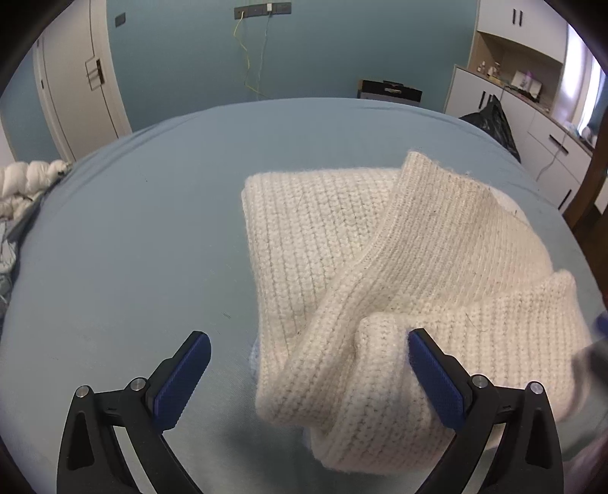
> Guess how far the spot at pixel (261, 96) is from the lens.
roughly 1.244 meters
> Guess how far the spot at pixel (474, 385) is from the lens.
roughly 0.060 meters
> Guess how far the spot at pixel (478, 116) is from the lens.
roughly 0.844 meters
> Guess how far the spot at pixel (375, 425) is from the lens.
roughly 0.089 meters
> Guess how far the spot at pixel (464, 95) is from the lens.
roughly 1.071 meters
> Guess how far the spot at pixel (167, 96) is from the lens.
roughly 1.065 meters
